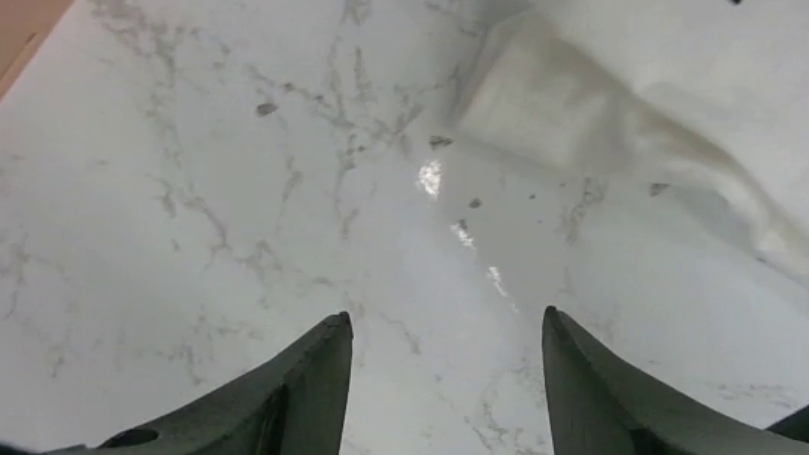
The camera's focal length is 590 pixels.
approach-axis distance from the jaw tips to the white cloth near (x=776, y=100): 3.8 inches
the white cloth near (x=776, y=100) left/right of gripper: Right
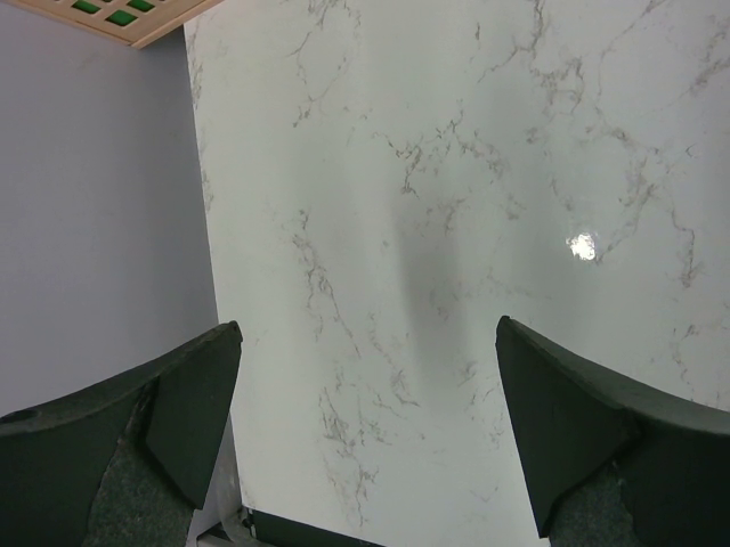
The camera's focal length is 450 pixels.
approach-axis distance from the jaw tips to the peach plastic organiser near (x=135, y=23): 10.0 inches
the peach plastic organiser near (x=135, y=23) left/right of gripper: Left
